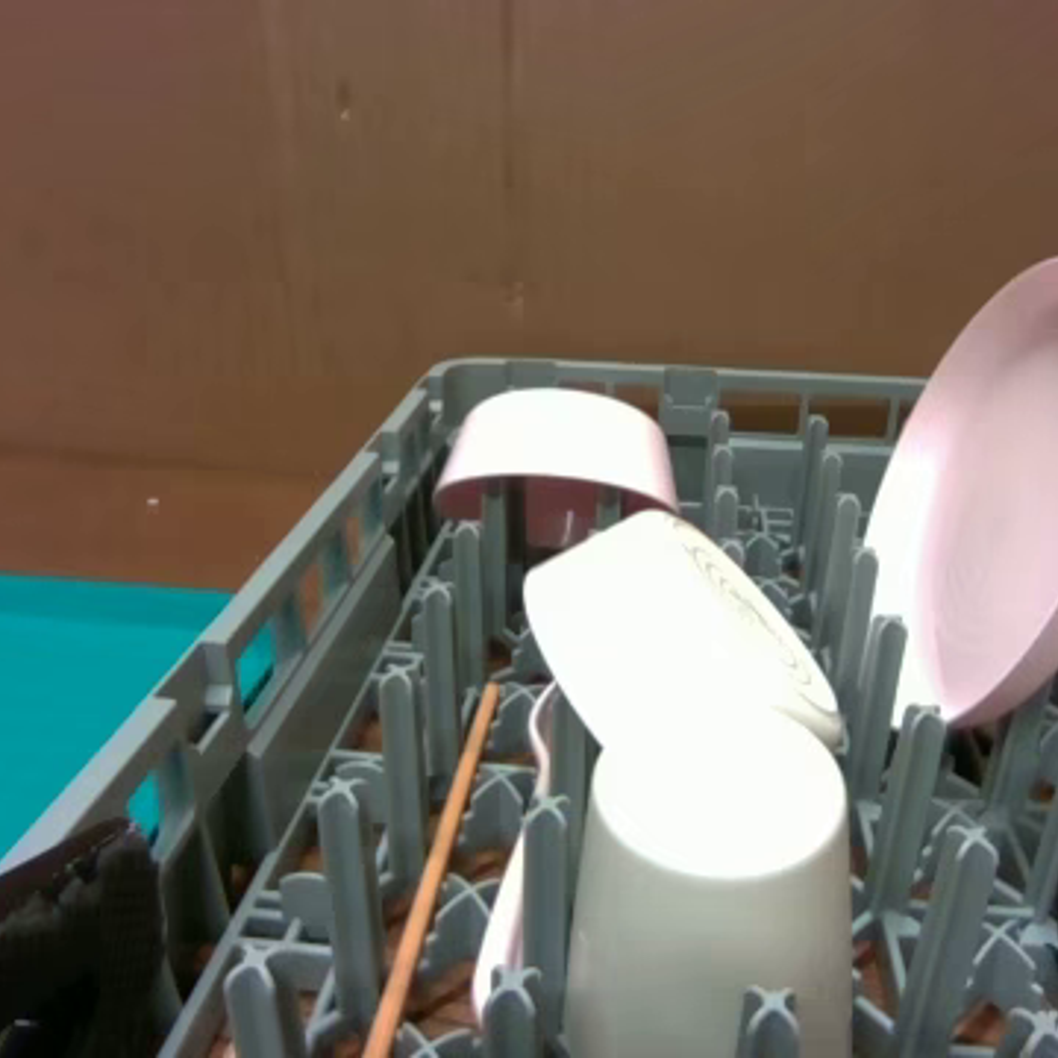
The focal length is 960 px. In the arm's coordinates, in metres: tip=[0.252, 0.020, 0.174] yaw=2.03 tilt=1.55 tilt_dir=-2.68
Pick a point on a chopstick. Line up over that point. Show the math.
Chopstick: pixel (404, 959)
Spot straight below the gripper: below the picture
Offset right in the picture: about -0.055 m
Offset up in the picture: about 0.122 m
Picture right, in the arm's axes = (cos(yaw), sin(yaw)) = (cos(2.03), sin(2.03)) = (-0.443, 0.896)
Picture up, in the arm's axes = (-sin(yaw), cos(yaw)) = (-0.896, -0.443)
Move = offset right * picture right + offset up * picture up = -0.055 * (-0.443, 0.896) + 0.122 * (-0.896, -0.443) = (-0.085, -0.103) m
Goal = tip + move = (0.252, 0.020) + (-0.085, -0.103) = (0.167, -0.083) m
Distance to move = sqrt((-0.085)^2 + (-0.103)^2) = 0.134 m
Lined up before moving (within 0.02 m)? 0.134 >= 0.02, so no
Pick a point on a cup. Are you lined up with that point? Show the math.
Cup: pixel (712, 909)
Spot straight below the gripper: below the picture
Offset right in the picture: about 0.023 m
Offset up in the picture: about 0.071 m
Picture right, in the arm's axes = (cos(yaw), sin(yaw)) = (cos(2.03), sin(2.03)) = (-0.443, 0.896)
Picture up, in the arm's axes = (-sin(yaw), cos(yaw)) = (-0.896, -0.443)
Move = offset right * picture right + offset up * picture up = 0.023 * (-0.443, 0.896) + 0.071 * (-0.896, -0.443) = (-0.074, -0.011) m
Goal = tip + move = (0.252, 0.020) + (-0.074, -0.011) = (0.178, 0.009) m
Distance to move = sqrt((-0.074)^2 + (-0.011)^2) = 0.075 m
Lined up (within 0.02 m)? 0.075 >= 0.02, so no
